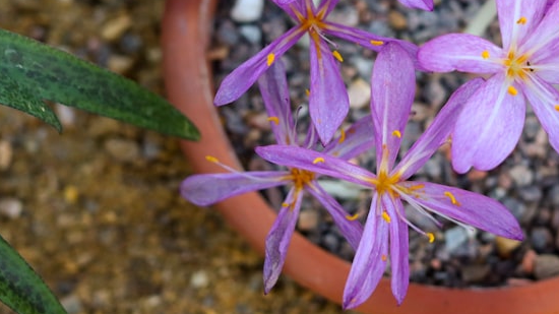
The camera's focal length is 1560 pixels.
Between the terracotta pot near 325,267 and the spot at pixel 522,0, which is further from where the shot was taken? Comparing the spot at pixel 522,0 with the terracotta pot near 325,267, the object at greater depth is the terracotta pot near 325,267.
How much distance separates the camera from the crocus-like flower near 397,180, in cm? The crocus-like flower near 397,180 lies at roughly 40.3 cm from the camera.
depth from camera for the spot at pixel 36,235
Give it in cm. The camera is separated from the spot at pixel 36,235 by 54.8 cm.
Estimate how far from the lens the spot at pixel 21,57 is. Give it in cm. The spot at pixel 21,57 is at a depth of 43.1 cm.
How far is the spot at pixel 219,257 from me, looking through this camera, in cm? The spot at pixel 219,257 sits 54.9 cm from the camera.
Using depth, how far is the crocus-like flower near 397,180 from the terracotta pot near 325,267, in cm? Going straight from the crocus-like flower near 397,180 to the terracotta pot near 325,267 covers 9.6 cm.
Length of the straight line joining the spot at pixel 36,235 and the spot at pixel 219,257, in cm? The 3D distance between the spot at pixel 36,235 and the spot at pixel 219,257 comes to 6.5 cm.
